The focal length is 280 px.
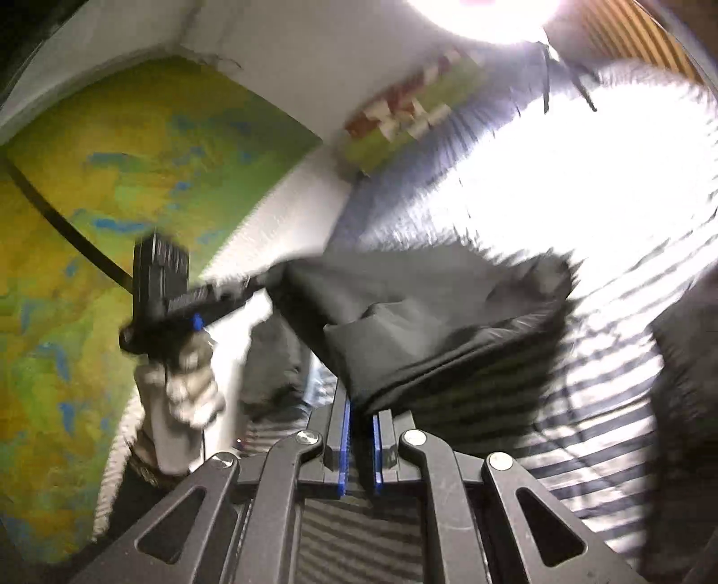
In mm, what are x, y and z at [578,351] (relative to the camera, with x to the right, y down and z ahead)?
(197, 37, 192)

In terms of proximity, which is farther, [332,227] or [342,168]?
[342,168]

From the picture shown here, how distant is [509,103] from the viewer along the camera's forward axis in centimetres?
54.8

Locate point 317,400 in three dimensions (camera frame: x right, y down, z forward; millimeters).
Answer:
(-84, 180, 532)

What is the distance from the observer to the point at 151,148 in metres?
0.777

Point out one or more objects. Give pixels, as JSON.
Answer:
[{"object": "dark garment", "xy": [426, 324]}, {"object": "wall map", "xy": [112, 202]}]

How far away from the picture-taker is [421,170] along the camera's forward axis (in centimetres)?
81.0

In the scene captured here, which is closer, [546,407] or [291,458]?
[291,458]

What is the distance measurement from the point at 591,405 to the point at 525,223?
0.261m

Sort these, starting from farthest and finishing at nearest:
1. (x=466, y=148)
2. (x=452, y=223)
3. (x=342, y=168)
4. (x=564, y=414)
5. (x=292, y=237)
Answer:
(x=342, y=168) → (x=292, y=237) → (x=466, y=148) → (x=452, y=223) → (x=564, y=414)

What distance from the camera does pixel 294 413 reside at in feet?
1.850

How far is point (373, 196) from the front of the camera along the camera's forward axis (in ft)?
3.555

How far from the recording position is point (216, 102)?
109.2 cm

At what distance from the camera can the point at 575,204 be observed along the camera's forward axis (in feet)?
0.843

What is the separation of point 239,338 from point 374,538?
80.0 cm

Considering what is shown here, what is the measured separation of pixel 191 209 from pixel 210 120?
2.060 feet

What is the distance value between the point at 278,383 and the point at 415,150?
40.50 inches

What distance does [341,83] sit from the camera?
4.161ft
